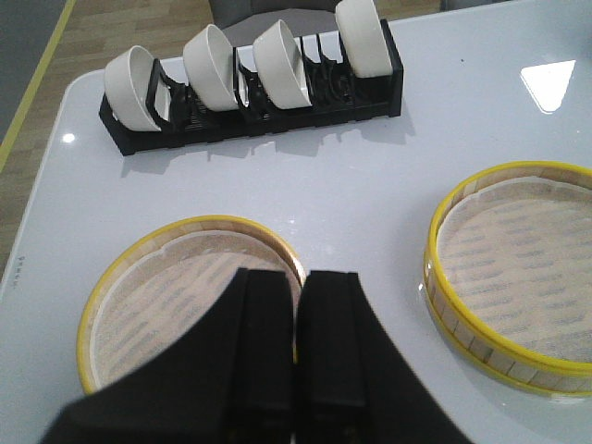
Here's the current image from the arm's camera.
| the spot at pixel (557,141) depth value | 57 centimetres |
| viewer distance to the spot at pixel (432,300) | 44 centimetres |
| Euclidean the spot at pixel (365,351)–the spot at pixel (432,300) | 38 centimetres |
